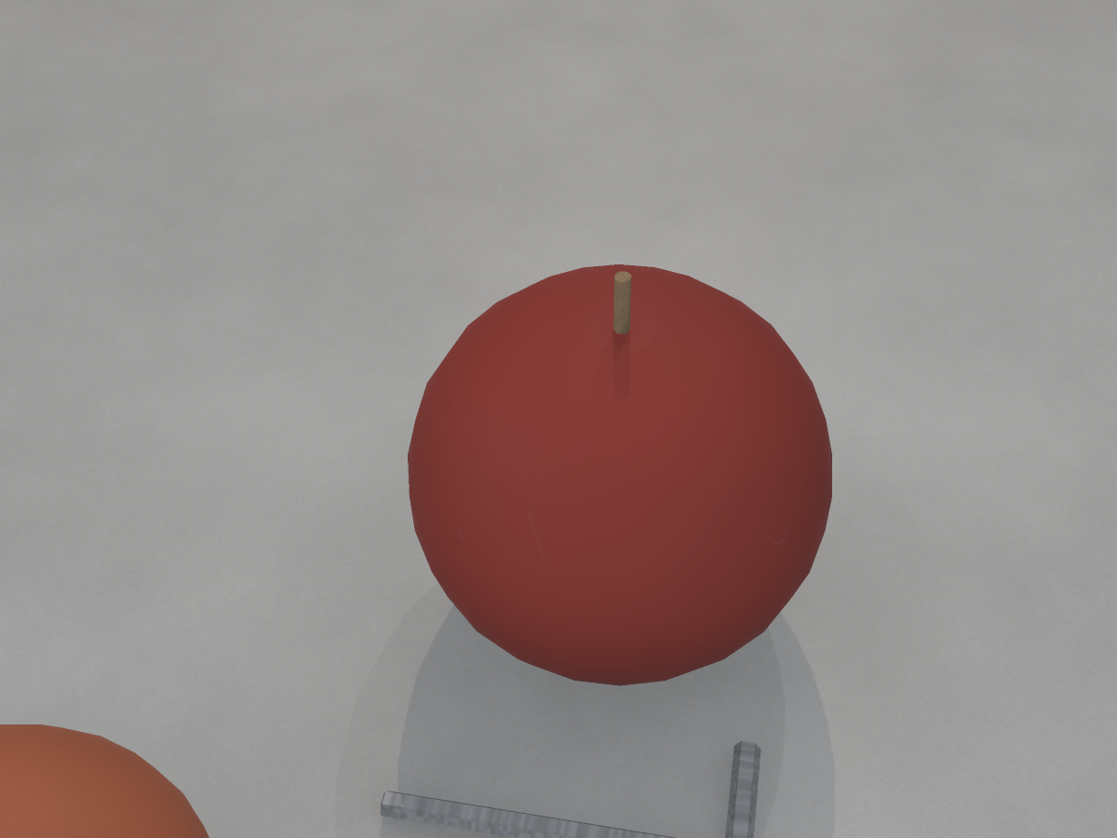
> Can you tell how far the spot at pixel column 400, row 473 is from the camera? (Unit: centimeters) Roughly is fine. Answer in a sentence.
It's 26 cm away.
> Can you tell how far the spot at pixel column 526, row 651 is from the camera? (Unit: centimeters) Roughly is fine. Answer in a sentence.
It's 20 cm away.
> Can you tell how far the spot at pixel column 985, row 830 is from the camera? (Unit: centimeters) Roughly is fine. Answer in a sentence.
It's 21 cm away.
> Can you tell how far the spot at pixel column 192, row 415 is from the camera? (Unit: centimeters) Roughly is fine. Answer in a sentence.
It's 28 cm away.
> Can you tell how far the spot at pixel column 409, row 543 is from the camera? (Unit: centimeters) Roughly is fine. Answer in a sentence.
It's 25 cm away.
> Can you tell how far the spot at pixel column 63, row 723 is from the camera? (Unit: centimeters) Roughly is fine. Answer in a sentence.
It's 22 cm away.
